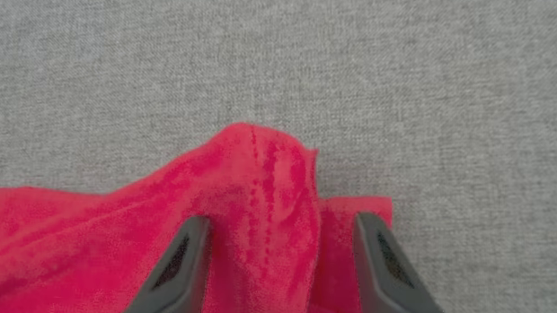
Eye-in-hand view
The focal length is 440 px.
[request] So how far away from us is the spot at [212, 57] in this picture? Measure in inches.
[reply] 5.9 in from the camera.
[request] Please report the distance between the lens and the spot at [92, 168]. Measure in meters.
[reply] The depth is 0.148 m.
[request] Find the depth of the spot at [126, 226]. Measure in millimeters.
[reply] It's about 132 mm away.
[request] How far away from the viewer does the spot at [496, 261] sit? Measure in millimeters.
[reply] I'd estimate 113 mm.
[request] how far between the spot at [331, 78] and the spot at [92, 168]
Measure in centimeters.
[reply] Straight line: 8.4 cm.
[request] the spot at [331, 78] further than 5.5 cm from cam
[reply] Yes
